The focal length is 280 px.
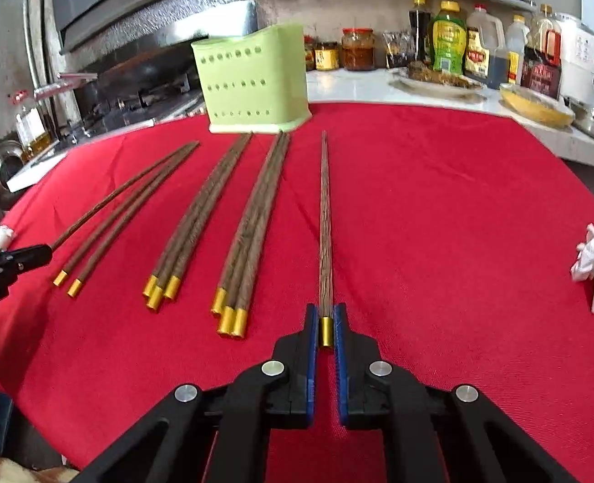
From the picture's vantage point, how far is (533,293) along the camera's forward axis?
12.4 centimetres

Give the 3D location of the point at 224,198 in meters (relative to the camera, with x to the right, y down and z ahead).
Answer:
(-0.063, -0.037, 0.234)

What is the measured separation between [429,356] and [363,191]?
139 millimetres

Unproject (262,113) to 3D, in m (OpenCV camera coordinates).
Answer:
(-0.045, -0.159, 0.324)

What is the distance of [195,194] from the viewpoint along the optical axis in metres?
0.247

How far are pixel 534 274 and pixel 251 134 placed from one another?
0.329 metres

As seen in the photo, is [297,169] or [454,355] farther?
[297,169]

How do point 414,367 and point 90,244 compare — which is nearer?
point 414,367

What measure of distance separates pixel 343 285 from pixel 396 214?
7.4 centimetres

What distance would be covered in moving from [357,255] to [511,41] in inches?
32.42

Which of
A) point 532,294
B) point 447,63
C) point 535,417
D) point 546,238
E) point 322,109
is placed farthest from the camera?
point 447,63

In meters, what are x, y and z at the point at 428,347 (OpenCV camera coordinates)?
(0.063, 0.052, 0.119)

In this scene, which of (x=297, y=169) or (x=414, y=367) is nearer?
(x=414, y=367)

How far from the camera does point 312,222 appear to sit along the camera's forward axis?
197 mm

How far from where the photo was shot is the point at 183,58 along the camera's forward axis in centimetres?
56.2

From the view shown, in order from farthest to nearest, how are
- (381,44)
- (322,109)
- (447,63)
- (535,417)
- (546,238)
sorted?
(381,44) > (447,63) > (322,109) > (546,238) > (535,417)

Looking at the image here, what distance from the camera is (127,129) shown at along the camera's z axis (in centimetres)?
50.2

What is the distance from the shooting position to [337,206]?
0.206 metres

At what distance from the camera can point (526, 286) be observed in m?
0.130

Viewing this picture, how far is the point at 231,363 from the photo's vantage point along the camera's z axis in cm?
12.8

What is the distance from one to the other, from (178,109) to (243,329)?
0.593m

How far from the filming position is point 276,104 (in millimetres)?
311

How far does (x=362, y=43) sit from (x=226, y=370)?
0.781 m
